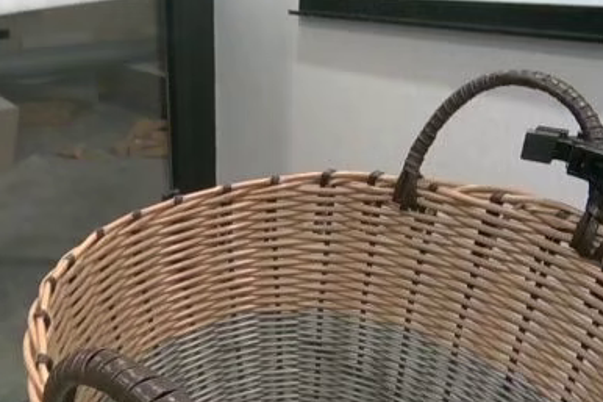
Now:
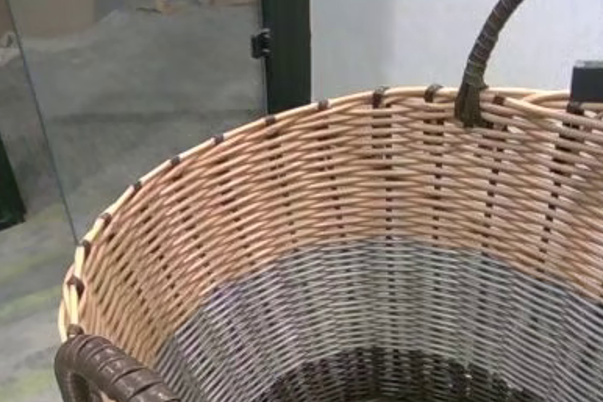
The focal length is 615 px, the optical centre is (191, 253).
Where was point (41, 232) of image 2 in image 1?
out of view
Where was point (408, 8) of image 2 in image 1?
hidden
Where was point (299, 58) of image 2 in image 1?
hidden
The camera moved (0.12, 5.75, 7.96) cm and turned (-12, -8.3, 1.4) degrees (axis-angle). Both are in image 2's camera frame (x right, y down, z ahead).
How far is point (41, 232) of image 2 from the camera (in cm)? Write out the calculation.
In image 1: out of view, so can't triangulate
Depth: about 187.0 cm
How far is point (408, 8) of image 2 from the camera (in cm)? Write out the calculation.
In image 1: hidden, so can't triangulate
Depth: about 154.5 cm
